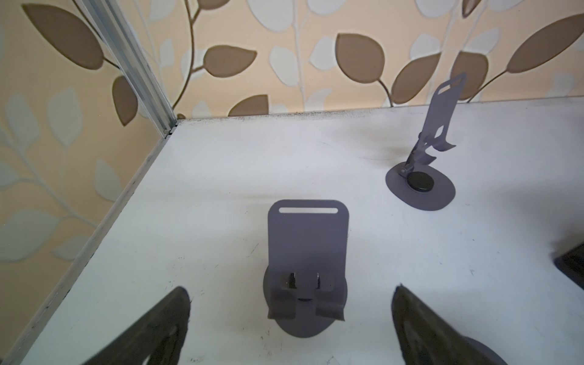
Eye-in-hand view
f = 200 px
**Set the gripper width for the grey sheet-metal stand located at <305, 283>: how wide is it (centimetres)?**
5.7 centimetres

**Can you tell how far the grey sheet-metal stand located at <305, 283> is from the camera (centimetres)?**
15.2 centimetres

